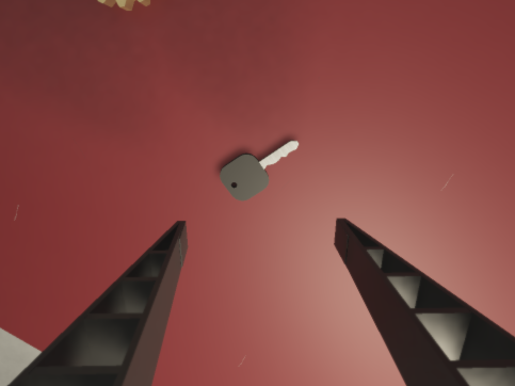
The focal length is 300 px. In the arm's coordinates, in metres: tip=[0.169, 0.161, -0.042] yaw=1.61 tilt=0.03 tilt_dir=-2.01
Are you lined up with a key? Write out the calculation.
Key: pixel (251, 172)
Spot straight below the gripper: (256, 190)
Offset right in the picture ≈ -0.003 m
Offset up in the picture ≈ 0.013 m
Picture right, in the arm's axes = (cos(yaw), sin(yaw)) = (cos(1.61), sin(1.61)) = (-0.039, 0.999)
Picture up, in the arm's axes = (-sin(yaw), cos(yaw)) = (-0.999, -0.039)
Move = offset right * picture right + offset up * picture up = -0.003 * (-0.039, 0.999) + 0.013 * (-0.999, -0.039) = (-0.013, -0.004) m
Goal = tip + move = (0.169, 0.161) + (-0.013, -0.004) = (0.156, 0.157) m
Length of the move = sqrt((-0.013)^2 + (-0.004)^2) = 0.014 m
Lined up (within 0.02 m)? 0.014 < 0.02, so yes
